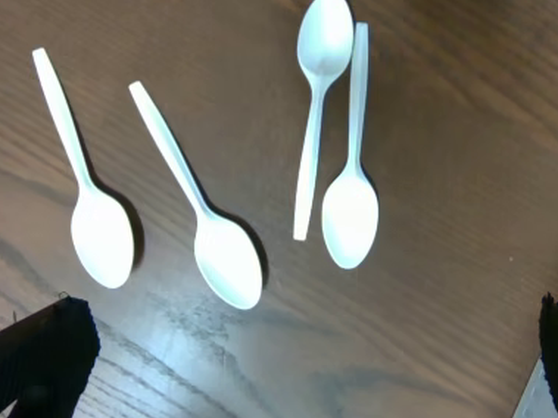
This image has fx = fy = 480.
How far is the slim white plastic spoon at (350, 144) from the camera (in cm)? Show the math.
Physical span ≈ 13.4 cm
Edge pixels: (350, 71), (350, 268)
Span in pixels = 268 - 71 = 197 px
Distance = focal length * physical span / span in pixels = 480 * 13.4 / 197 = 32.6 cm
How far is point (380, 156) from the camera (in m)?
0.332
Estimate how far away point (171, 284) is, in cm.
31.8
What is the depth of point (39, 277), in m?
0.313
